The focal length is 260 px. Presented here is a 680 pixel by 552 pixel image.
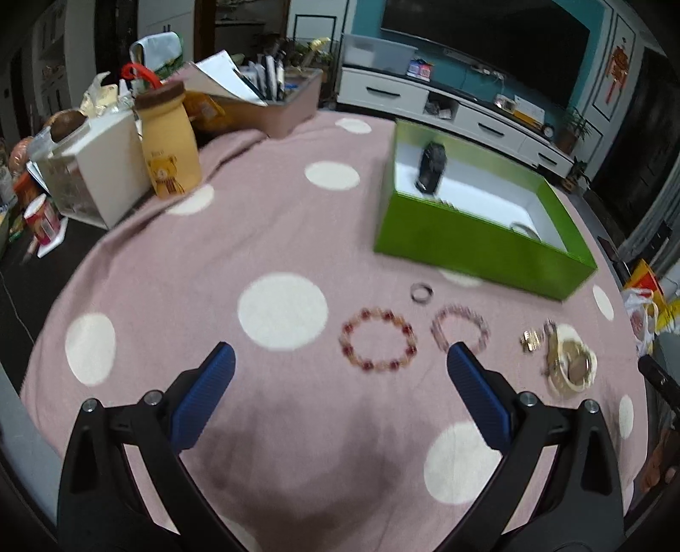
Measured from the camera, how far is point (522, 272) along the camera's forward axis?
232 millimetres

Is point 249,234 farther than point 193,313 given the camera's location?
Yes

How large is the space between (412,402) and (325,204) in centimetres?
22.4

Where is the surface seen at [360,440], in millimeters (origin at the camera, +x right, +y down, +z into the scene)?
(14, 117, 150)

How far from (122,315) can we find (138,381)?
66 millimetres

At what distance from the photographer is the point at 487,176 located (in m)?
0.355

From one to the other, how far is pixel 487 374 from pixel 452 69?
7.381ft

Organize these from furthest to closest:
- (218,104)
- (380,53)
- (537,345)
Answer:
1. (380,53)
2. (218,104)
3. (537,345)

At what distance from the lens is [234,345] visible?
0.590 feet

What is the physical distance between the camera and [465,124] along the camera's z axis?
1.526 m

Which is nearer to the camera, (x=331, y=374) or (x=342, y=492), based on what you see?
(x=342, y=492)

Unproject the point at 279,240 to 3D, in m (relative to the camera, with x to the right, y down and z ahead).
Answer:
(-0.059, -0.028, 0.250)

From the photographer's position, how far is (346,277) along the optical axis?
23.4cm

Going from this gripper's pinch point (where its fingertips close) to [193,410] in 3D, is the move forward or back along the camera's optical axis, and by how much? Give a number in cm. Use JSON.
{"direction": "back", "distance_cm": 6.3}

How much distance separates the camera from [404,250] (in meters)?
0.247

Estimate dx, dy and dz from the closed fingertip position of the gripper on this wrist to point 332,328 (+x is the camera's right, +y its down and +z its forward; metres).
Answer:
(-0.006, 0.012, 0.071)

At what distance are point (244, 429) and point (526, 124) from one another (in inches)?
93.67

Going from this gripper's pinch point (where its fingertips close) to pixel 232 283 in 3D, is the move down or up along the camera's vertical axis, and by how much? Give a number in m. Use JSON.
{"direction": "up", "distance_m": 0.022}

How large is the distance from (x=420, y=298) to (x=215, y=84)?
36.9 centimetres

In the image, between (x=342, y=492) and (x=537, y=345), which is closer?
(x=342, y=492)

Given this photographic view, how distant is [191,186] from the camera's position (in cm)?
27.8

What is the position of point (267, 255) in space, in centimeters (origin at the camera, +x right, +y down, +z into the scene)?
(-6.7, -1.2, 23.7)

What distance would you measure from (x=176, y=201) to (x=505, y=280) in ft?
1.281

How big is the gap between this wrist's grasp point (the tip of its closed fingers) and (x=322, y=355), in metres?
0.064

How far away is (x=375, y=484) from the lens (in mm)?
130

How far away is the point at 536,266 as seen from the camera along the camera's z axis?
0.220 m

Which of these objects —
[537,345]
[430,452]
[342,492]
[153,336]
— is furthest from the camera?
[537,345]
